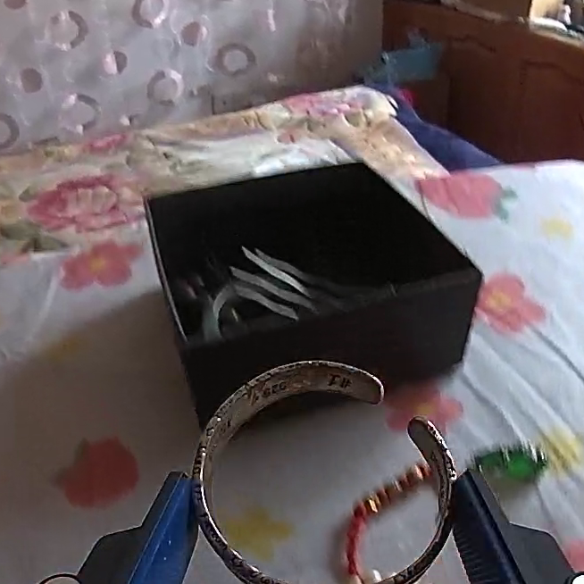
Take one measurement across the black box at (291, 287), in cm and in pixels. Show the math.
Actual size ≈ 13.8 cm
Edges: (171, 312), (462, 253)
Apparent size = sqrt((462 - 171)^2 + (312 - 253)^2) = 297 px
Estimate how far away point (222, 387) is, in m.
0.208
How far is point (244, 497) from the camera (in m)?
0.206
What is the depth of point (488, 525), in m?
0.093
